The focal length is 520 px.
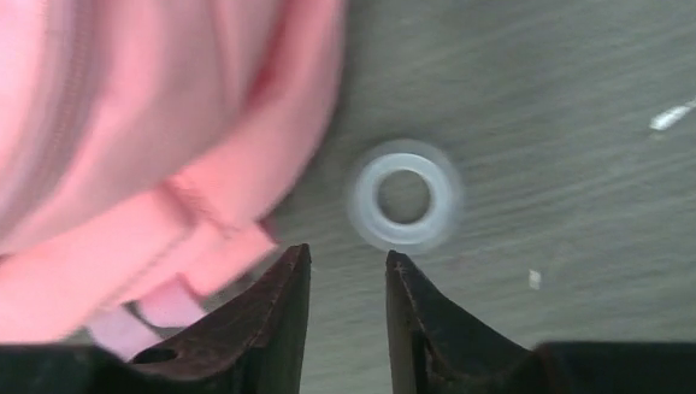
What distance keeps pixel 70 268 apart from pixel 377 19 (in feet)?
0.497

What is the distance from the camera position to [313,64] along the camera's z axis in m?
0.166

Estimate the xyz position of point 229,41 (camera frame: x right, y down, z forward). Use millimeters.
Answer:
(-32, -42, 141)

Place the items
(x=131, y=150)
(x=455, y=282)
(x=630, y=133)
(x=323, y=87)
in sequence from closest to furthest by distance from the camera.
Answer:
(x=131, y=150), (x=323, y=87), (x=630, y=133), (x=455, y=282)

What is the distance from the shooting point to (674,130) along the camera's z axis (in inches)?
7.94

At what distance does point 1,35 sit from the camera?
0.116 metres

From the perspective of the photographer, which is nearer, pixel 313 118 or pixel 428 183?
pixel 313 118

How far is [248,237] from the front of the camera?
7.97 inches

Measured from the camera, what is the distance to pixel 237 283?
0.235 metres

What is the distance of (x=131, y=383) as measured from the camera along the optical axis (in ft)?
0.140

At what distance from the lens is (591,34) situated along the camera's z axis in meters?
0.200

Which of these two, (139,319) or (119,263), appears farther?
(139,319)

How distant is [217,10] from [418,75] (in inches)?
4.02

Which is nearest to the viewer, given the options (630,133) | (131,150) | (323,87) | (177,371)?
(177,371)

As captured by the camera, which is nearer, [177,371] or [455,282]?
[177,371]

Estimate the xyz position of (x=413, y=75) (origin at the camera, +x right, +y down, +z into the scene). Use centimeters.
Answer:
(2.7, -5.0, 21.6)

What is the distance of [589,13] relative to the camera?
0.198 m

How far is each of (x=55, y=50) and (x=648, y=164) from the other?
0.207m

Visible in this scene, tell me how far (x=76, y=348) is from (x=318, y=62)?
140 mm

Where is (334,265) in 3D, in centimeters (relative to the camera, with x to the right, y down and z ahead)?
(-0.6, 3.2, 24.3)

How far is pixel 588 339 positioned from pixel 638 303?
29 mm

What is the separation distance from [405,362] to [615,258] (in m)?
0.145

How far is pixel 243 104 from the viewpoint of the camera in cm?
16.2
